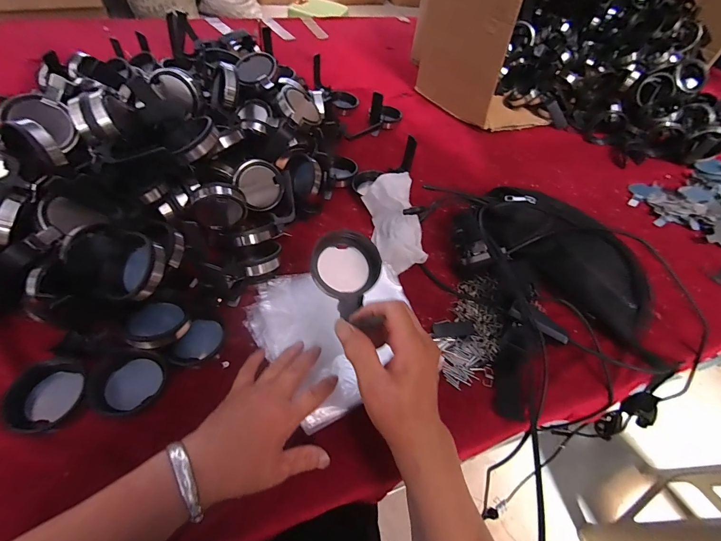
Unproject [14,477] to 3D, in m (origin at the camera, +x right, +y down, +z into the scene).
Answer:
(-0.326, 0.195, 0.328)

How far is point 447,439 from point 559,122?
0.783 m

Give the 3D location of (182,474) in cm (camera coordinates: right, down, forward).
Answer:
(-13.2, 15.1, 25.8)

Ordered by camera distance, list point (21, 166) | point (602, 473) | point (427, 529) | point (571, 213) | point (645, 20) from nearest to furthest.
point (427, 529), point (21, 166), point (571, 213), point (645, 20), point (602, 473)

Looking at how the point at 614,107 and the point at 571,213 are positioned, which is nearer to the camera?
the point at 571,213

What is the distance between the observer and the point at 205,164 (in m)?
0.500

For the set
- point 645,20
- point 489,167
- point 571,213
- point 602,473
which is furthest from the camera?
point 602,473

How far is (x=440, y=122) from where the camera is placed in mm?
771

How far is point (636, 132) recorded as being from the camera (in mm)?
749

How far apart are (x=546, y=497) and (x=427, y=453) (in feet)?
3.194

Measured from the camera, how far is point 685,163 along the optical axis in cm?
71.3

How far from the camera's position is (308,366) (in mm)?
367

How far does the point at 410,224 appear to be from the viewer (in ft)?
1.661

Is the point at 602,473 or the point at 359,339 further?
the point at 602,473

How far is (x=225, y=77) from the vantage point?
49.3 centimetres

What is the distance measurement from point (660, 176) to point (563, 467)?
2.927 feet

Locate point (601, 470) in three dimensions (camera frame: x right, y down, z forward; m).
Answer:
(0.729, 0.606, 1.055)

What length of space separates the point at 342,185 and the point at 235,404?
1.340 feet

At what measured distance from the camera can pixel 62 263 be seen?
0.371 meters

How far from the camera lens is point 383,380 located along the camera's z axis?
269 millimetres

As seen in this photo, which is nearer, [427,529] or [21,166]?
[427,529]

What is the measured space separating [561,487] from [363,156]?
114.6cm

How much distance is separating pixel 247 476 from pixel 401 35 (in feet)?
3.663
